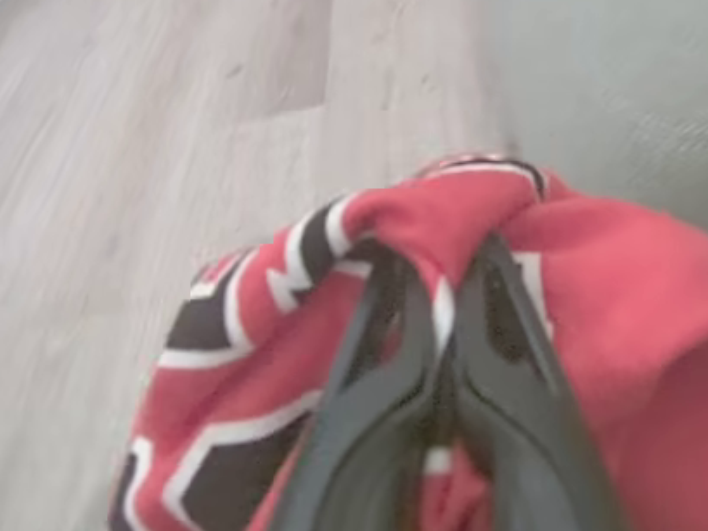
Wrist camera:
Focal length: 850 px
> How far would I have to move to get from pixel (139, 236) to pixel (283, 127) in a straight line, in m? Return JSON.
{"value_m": 0.231}
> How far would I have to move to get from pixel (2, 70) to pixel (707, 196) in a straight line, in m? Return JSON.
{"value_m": 1.381}
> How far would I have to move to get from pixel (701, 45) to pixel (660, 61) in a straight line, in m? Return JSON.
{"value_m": 0.023}
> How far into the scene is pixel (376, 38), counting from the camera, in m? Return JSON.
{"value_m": 1.209}
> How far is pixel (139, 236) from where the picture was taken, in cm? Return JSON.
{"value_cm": 105.5}
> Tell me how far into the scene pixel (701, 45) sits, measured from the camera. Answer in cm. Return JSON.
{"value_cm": 43.2}
